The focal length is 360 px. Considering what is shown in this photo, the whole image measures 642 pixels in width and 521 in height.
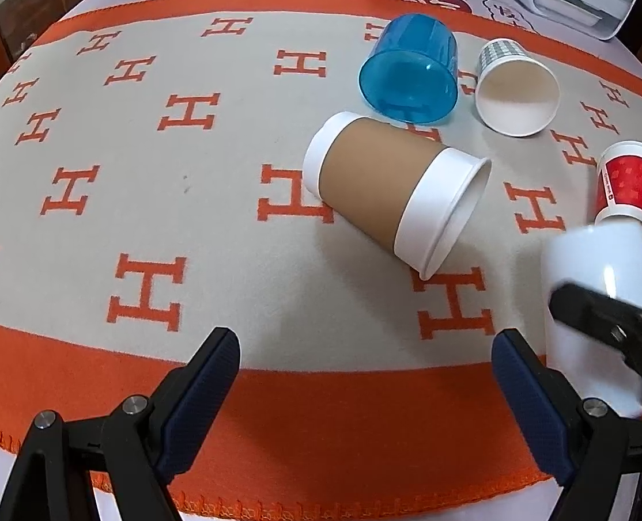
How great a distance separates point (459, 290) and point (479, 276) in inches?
0.69

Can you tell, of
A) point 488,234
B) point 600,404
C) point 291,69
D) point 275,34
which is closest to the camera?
point 600,404

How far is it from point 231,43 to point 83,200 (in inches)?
8.11

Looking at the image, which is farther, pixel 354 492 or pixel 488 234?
pixel 488 234

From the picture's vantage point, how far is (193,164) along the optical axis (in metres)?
0.222

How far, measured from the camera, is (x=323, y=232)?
0.666 feet

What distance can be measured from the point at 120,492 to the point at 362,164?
15.4 centimetres

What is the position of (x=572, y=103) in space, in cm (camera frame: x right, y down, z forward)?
(28.0, -17.5, 29.6)

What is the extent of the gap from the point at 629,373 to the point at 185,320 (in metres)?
0.215

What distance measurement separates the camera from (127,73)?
270 mm

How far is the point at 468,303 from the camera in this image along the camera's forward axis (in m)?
0.187

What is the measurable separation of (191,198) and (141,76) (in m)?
0.166

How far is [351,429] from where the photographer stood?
0.512 ft

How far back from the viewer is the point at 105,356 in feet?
0.534

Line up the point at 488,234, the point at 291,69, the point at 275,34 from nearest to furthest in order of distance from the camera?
the point at 488,234
the point at 291,69
the point at 275,34

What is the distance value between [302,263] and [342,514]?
0.436 feet

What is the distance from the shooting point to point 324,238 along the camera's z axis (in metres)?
0.202

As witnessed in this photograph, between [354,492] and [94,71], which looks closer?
[354,492]

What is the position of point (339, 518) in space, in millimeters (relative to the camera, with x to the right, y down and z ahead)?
(5, 122, 135)

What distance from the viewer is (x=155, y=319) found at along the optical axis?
0.572 feet

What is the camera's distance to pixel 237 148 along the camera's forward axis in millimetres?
230

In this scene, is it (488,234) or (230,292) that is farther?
(488,234)

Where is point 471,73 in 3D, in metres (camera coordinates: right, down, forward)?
(0.146, -0.187, 0.295)
